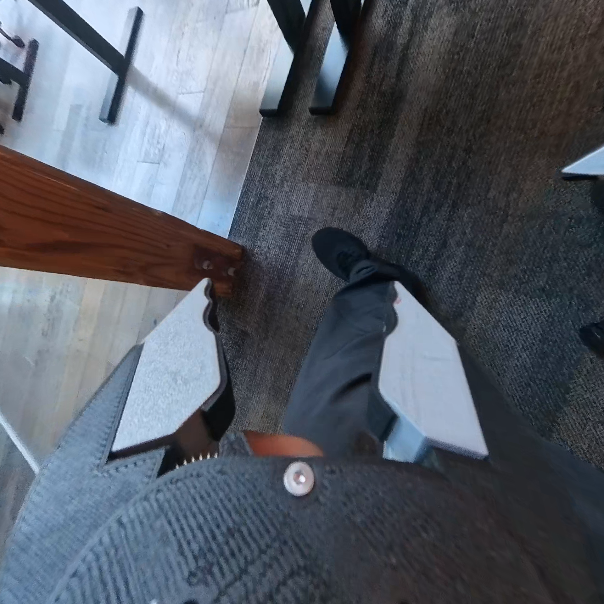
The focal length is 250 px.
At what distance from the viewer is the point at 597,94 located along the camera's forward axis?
0.521m

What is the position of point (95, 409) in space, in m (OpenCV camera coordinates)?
(-0.054, 0.028, 0.066)

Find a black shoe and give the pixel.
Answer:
[340, 251]

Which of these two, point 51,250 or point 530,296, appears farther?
point 530,296

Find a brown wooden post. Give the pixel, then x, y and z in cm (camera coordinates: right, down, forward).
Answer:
[98, 235], at (-40.1, -13.1, 49.9)

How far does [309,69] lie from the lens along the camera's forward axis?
81.4 centimetres

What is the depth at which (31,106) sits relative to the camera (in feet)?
5.711

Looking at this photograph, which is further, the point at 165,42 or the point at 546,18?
the point at 165,42

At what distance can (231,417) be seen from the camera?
77 mm

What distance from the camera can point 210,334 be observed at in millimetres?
91

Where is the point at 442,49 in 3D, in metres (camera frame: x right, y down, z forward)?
(0.362, -0.650, 0.652)

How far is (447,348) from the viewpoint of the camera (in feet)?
0.279

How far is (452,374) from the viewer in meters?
0.077

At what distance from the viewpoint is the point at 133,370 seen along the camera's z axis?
0.077 meters

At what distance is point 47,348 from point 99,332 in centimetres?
49.8

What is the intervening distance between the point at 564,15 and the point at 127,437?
40.38 inches

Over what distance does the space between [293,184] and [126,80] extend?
1203mm

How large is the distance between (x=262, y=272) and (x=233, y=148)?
1.597ft
